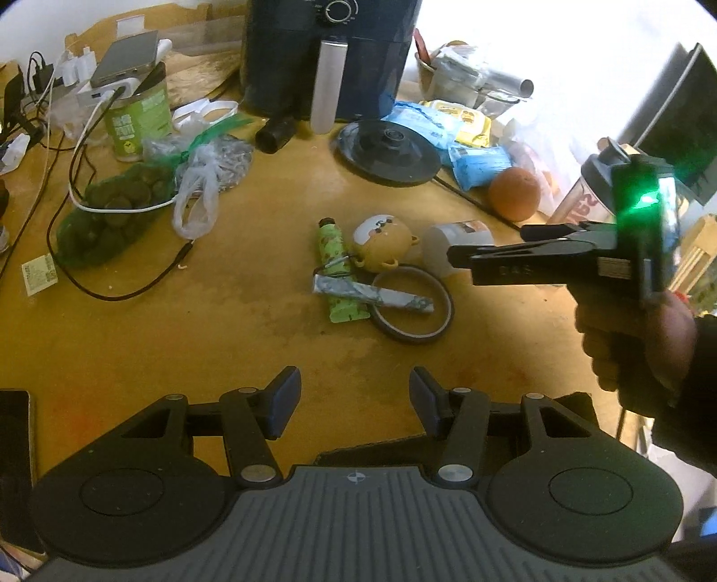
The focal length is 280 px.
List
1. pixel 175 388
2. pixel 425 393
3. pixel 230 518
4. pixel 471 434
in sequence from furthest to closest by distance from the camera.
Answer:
pixel 175 388 > pixel 425 393 > pixel 471 434 > pixel 230 518

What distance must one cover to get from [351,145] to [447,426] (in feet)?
1.004

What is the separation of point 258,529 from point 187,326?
0.591 ft

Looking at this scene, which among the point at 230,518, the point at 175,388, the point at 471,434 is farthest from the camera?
the point at 175,388

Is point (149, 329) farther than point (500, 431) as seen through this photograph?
Yes

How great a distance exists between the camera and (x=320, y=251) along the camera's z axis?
0.227 metres

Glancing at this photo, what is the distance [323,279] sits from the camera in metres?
0.197

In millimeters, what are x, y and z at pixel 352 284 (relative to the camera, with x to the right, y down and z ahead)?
(-4, -12, 198)

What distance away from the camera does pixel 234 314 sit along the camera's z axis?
0.193 m

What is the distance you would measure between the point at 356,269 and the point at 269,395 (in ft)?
0.466

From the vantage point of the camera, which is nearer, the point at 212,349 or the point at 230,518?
the point at 230,518

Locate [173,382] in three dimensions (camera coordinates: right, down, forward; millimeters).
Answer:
(-129, 56, 156)

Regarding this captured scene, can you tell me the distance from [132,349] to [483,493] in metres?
0.229

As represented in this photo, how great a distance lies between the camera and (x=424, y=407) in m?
0.103

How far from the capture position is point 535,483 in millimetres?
44

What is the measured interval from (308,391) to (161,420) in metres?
0.116

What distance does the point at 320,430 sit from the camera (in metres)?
0.167

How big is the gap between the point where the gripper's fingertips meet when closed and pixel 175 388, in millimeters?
131

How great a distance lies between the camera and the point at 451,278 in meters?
0.239

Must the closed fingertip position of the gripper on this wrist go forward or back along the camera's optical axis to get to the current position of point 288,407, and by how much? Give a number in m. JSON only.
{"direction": "back", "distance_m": 0.025}

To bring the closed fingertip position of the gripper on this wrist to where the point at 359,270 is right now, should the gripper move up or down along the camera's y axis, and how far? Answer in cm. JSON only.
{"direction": "up", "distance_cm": 6.0}

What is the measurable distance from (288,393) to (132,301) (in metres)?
0.176

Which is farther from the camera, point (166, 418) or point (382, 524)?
point (166, 418)

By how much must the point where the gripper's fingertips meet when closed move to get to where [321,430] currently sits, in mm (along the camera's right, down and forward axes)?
(-24, 50, 37)

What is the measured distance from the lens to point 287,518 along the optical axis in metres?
0.042

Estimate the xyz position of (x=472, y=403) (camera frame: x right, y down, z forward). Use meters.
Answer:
(0.039, 0.034, 0.084)

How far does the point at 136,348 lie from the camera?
159 millimetres
